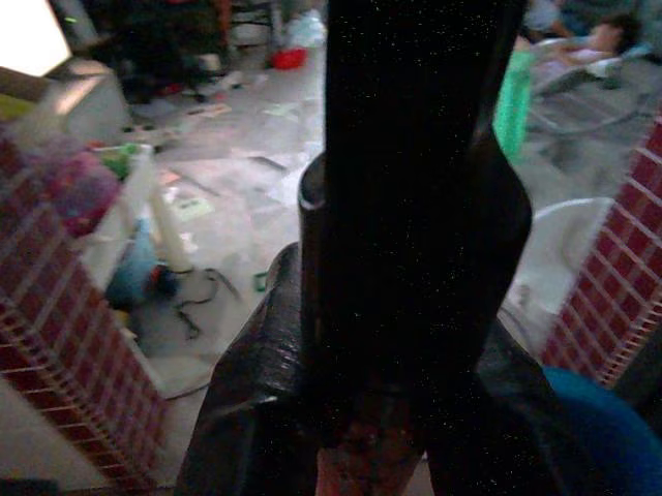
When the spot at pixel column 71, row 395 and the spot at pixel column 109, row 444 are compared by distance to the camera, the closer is the spot at pixel column 71, row 395.
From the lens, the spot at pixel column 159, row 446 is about 85.4 cm away.
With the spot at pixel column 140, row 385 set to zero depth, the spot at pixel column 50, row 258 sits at -23.0 cm.
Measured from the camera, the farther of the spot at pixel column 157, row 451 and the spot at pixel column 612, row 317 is the spot at pixel column 157, row 451.
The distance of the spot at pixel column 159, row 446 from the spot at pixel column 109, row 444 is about 19.3 cm.
